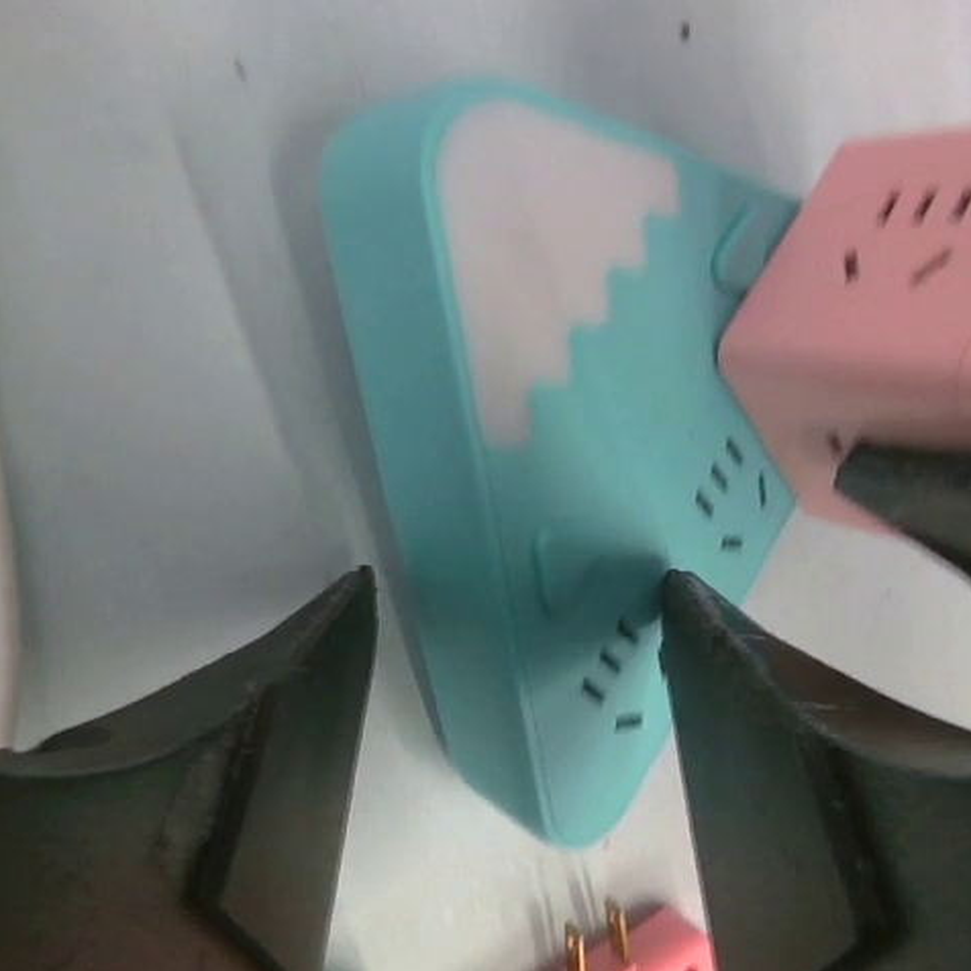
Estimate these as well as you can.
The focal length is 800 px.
Identify the direction, left or right, in which the pink square plug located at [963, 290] must move to be horizontally centred in the picture.
1. right
2. left
2. left

Where is the pink square plug relative to the small teal charger in the image, left or right?
1. right
2. left
1. right

Assess: does a 1cm forward motion of the gripper leave the fingertips short of the small teal charger?
1. Yes
2. No
1. Yes

